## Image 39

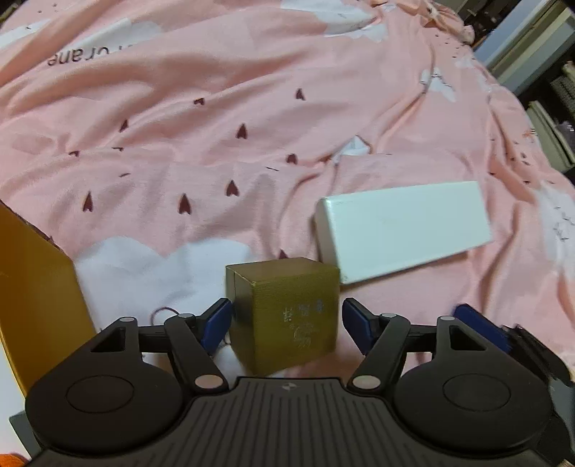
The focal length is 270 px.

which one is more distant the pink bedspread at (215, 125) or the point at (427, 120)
point at (427, 120)

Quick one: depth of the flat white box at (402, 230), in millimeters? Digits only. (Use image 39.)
180

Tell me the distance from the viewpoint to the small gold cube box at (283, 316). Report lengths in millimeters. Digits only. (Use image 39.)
122

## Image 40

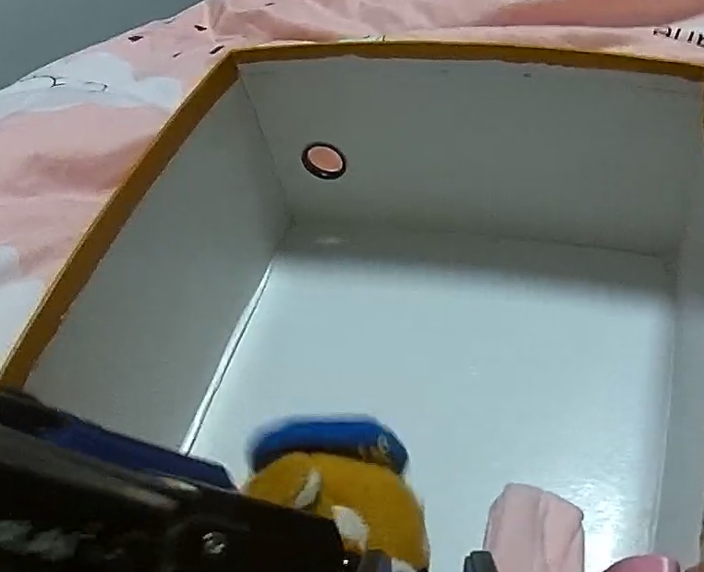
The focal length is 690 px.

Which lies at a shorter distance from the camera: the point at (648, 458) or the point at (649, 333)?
point at (648, 458)

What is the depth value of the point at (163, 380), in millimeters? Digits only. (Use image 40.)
296

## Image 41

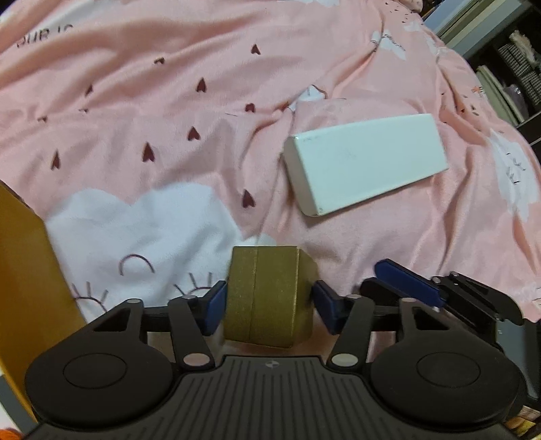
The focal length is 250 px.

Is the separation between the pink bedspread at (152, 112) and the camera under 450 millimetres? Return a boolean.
True

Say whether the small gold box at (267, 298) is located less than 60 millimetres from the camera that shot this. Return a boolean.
False

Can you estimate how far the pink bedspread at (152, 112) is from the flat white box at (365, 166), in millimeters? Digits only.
183

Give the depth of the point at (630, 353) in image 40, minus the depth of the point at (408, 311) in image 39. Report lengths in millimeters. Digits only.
106

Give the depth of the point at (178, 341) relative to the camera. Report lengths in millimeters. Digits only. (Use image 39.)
78

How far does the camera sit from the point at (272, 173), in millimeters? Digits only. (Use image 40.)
367

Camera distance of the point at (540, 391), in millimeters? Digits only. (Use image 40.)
288

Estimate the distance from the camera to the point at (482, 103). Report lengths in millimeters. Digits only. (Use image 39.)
428

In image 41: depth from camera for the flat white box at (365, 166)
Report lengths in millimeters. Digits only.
174

